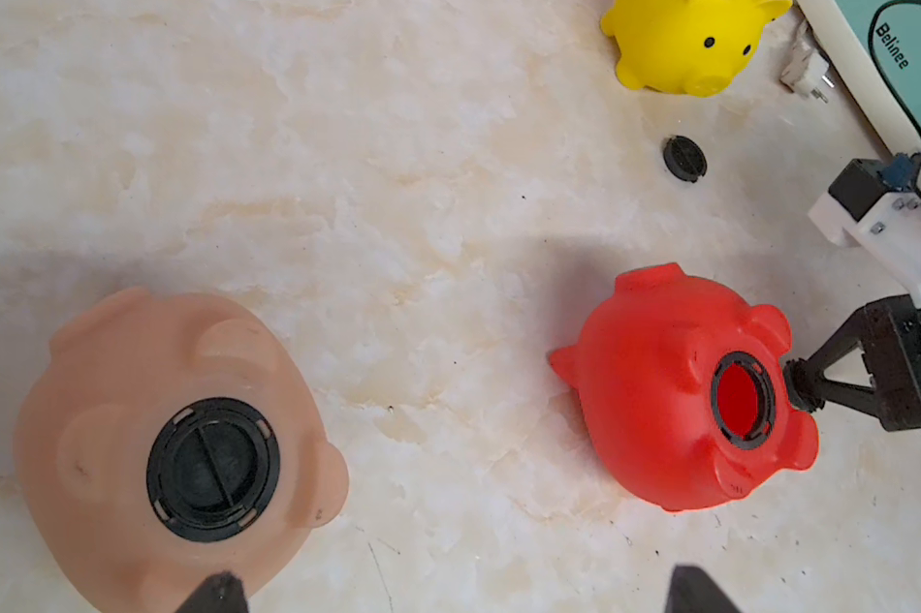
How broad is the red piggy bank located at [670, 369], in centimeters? 10.9 centimeters.
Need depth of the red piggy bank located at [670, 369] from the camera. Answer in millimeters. 308 millimeters.
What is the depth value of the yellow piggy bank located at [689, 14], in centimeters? 45.6 centimeters.
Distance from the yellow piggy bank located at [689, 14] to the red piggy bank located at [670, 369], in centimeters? 26.1 centimeters.
